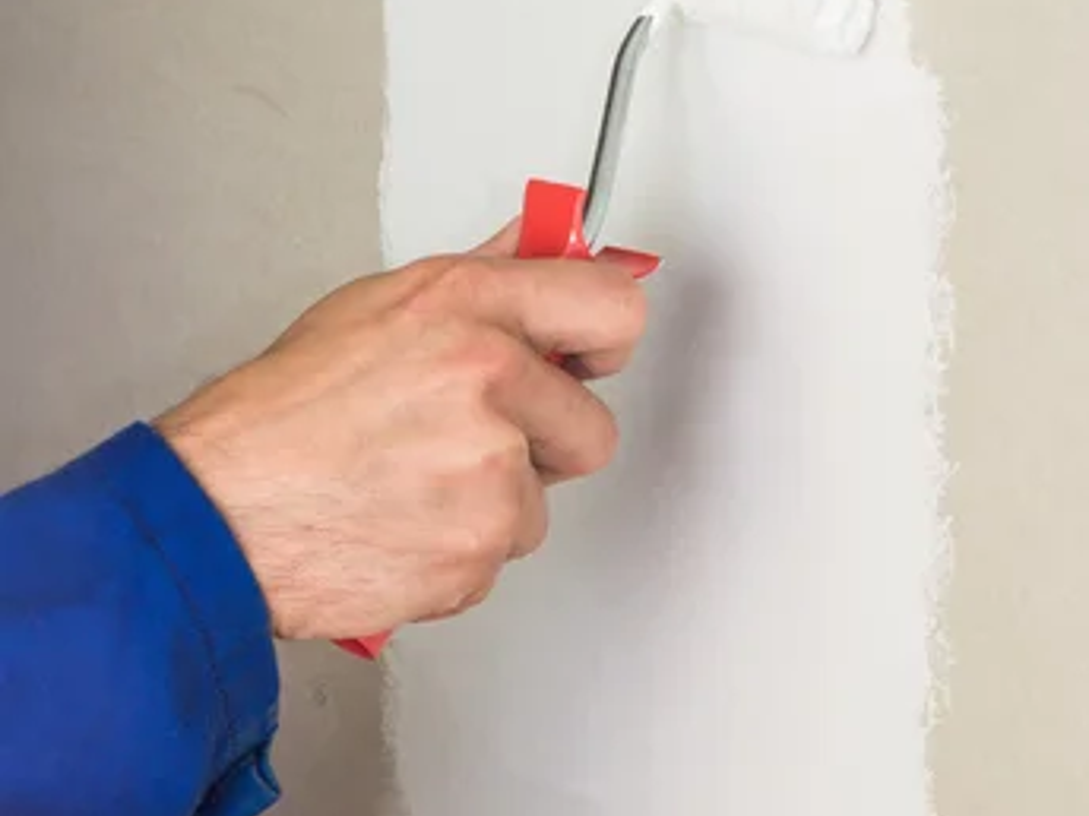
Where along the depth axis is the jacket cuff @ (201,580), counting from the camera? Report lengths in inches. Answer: Approx. 30.2 inches.
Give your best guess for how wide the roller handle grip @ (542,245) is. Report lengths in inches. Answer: Approx. 1.3 inches.
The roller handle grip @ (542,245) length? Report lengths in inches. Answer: Approx. 5.2 inches.
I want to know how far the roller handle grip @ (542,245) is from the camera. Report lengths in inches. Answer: Approx. 31.4 inches.
